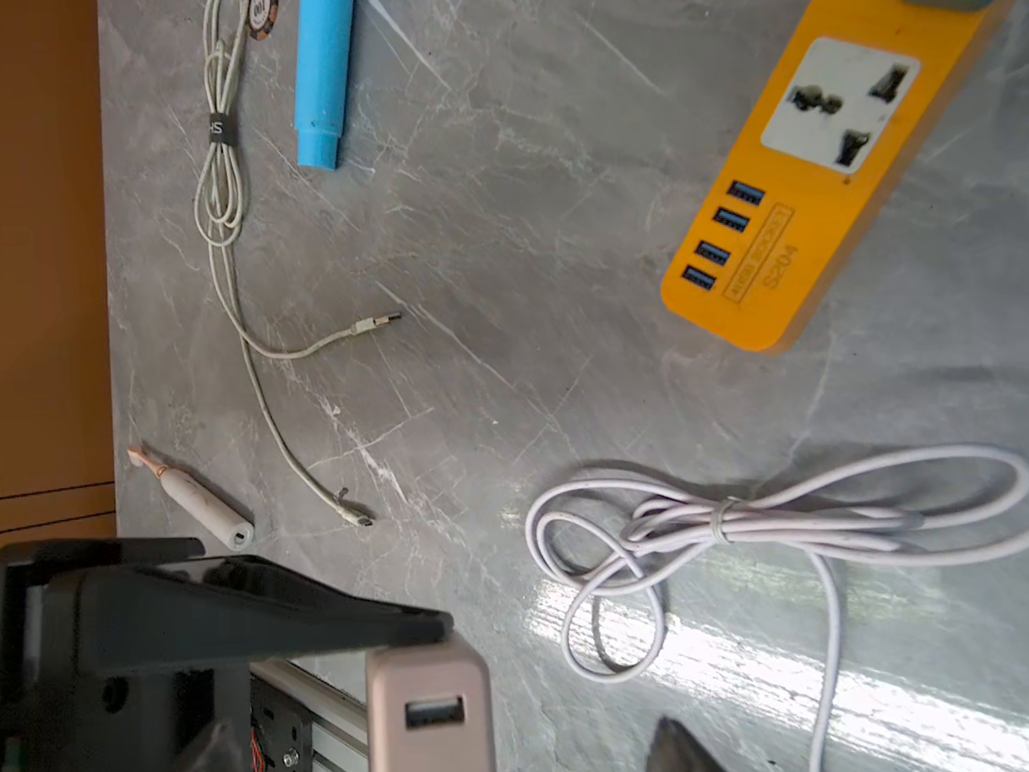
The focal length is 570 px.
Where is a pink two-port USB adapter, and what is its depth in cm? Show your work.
Location: (432, 758)
Opposite edges: (368, 762), (494, 752)
Size in pixels = √((494 − 368)² + (762 − 752)²) = 126 px
Real size ≈ 2.7 cm
Distance from the camera = focal length × real size / size in pixels = 570 × 2.7 / 126 = 12.2 cm
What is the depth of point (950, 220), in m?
0.198
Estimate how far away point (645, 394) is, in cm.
26.9
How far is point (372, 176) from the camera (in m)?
0.370
